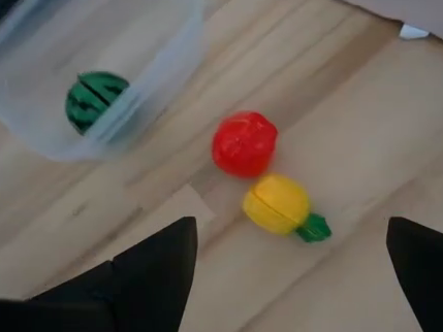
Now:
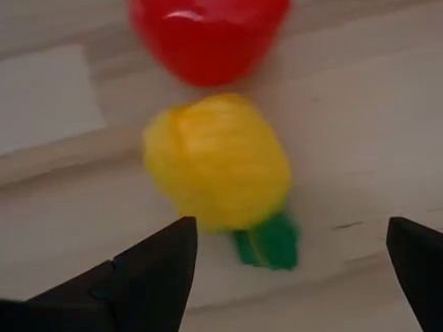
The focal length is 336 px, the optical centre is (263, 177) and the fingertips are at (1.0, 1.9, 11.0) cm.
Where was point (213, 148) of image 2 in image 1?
[275, 197]
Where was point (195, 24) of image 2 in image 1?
[243, 154]
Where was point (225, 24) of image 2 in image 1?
[254, 150]
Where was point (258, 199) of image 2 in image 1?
[301, 208]
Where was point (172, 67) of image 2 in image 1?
[236, 173]
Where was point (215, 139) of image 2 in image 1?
[274, 193]
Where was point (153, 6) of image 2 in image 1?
[225, 153]
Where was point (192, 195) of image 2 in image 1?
[276, 218]
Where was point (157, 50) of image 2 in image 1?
[230, 170]
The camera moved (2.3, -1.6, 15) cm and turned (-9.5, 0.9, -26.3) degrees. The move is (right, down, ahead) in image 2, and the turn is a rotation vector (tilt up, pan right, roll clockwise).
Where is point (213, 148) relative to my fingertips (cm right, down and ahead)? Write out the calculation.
In image 1: (275, 197)
Lens distortion: small
Without the rotation = (275, 197) rotated by (9.5, -0.9, 26.3) degrees = (272, 145)
Parallax in x = 272 − 213 = 59 px
Pixels from centre = 272 − 263 = 9 px
Depth = (focal length × move right − pixels from centre × move ahead) ÷ parallax = (336 × 2.3 − 9 × 15) ÷ 59 = (772.8 − 135) ÷ 59 = 637.8 ÷ 59 = 10.8 cm
Right of the camera = (x − centre x) × depth ÷ focal length = (213 − 263) × 10.8 ÷ 336 = -1.6 cm
Down from the camera = (y − centre y) × depth ÷ focal length = (148 − 177) × 10.8 ÷ 336 = -0.9 cm
From the fingertips = (right, down, depth) − fingertips = (-1.6, -0.9, 10.8) − (1.0, 1.9, 11.0) = (-2.6, -2.8, -0.2) cm
If I closed now, would that point be between the fingertips? no
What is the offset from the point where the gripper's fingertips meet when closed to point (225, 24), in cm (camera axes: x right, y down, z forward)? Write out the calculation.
In image 1: (254, 150)
Lens distortion: small
Without the rotation = (254, 150) rotated by (9.5, -0.9, 26.3) degrees = (275, 92)
Parallax in y = 92 − 24 = 68 px
Pixels from centre = 92 − 177 = -85 px
Depth = (focal length × move down − pixels from centre × move ahead) ÷ parallax = (336 × (-1.6) − (-85) × 15) ÷ 68 = (-537.6 − (-1275)) ÷ 68 = 737.4 ÷ 68 = 10.8 cm
Right of the camera = (x − centre x) × depth ÷ focal length = (225 − 263) × 10.8 ÷ 336 = -1.2 cm
Down from the camera = (y − centre y) × depth ÷ focal length = (24 − 177) × 10.8 ÷ 336 = -4.9 cm
From the fingertips = (right, down, depth) − fingertips = (-1.2, -4.9, 10.8) − (1.0, 1.9, 11.0) = (-2.2, -6.8, -0.2) cm
If I closed now, would that point be between the fingertips? no
